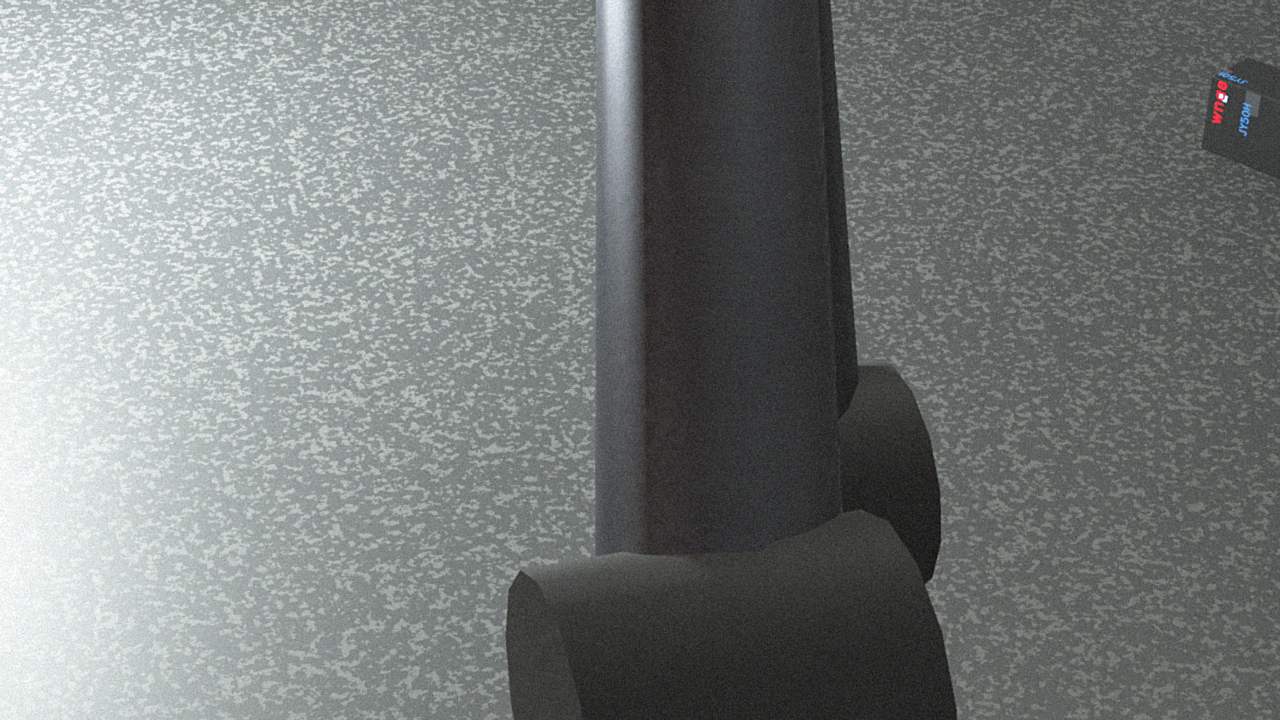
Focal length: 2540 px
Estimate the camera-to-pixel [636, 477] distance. The camera is 0.568 m from pixel [636, 477].
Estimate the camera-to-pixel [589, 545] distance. The camera is 1.012 m from pixel [589, 545].
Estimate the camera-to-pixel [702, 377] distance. The camera is 0.572 m from pixel [702, 377].
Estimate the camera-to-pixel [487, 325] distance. The camera is 1.150 m from pixel [487, 325].
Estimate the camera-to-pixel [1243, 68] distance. The camera is 1.291 m from pixel [1243, 68].
